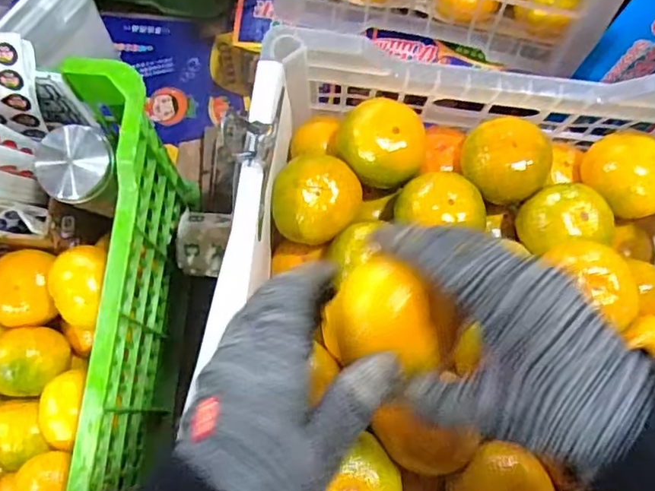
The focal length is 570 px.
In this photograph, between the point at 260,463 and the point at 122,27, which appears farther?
the point at 122,27

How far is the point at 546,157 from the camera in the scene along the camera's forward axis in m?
0.450

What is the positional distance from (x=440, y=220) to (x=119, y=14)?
559 millimetres

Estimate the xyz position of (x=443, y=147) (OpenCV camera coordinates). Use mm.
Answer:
(97, -83, 484)

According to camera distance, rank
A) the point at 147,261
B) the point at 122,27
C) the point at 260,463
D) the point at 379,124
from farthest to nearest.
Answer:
the point at 122,27, the point at 147,261, the point at 379,124, the point at 260,463

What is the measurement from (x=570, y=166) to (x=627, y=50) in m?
0.177

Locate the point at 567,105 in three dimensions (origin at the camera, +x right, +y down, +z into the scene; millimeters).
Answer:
(184, -108, 443)

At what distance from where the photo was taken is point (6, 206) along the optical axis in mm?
467

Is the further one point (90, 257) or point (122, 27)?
point (122, 27)

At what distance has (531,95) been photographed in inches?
17.37

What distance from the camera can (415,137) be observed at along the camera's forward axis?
460 mm

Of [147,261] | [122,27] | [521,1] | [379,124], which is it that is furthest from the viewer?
[122,27]

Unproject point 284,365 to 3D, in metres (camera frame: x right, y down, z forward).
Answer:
(-0.020, 0.055, 0.261)

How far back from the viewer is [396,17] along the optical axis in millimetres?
639

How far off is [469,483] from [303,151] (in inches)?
11.36

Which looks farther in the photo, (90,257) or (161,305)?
(161,305)

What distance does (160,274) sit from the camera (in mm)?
575

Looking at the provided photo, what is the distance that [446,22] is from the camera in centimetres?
63.1

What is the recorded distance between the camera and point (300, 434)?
0.824 feet

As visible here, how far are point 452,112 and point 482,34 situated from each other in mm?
202

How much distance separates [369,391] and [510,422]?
63 millimetres

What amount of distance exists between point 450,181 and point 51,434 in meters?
0.378

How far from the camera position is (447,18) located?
0.628 meters
